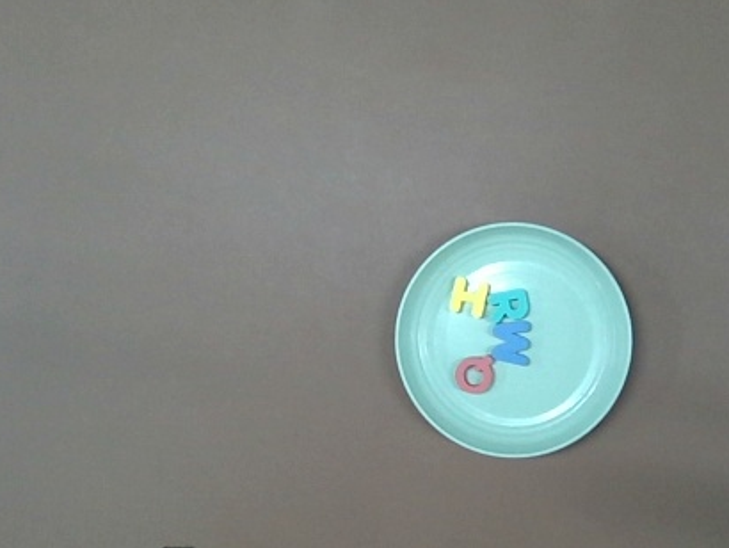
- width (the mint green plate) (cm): 19.9
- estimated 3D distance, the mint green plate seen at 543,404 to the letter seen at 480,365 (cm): 6.4
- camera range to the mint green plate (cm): 60.0
